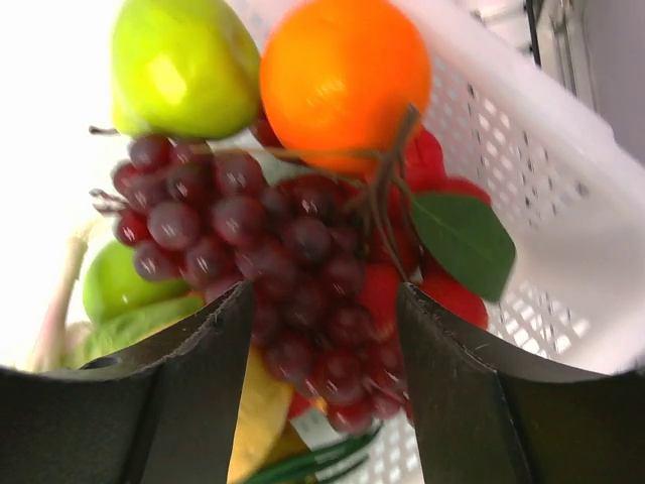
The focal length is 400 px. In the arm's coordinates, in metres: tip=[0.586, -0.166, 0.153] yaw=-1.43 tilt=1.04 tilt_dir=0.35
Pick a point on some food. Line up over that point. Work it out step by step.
Food: pixel (346, 65)
Spot straight below the gripper: (328, 289)
Offset right in the picture ≈ 0.013 m
Offset up in the picture ≈ 0.081 m
Picture right, in the arm's axes = (cos(yaw), sin(yaw)) = (cos(-1.43), sin(-1.43)) = (0.140, -0.990)
Picture up, in the arm's axes = (-sin(yaw), cos(yaw)) = (0.990, 0.140)
Move = offset right · picture right + offset up · picture up = 0.013 · (0.140, -0.990) + 0.081 · (0.990, 0.140) = (0.082, -0.002) m
Goal = tip + move = (0.586, -0.166) + (0.082, -0.002) = (0.668, -0.168) m
Distance to move = √(0.082² + (-0.002)²) = 0.082 m
Already lined up (within 0.02 m)? 0.082 ≥ 0.02, so no
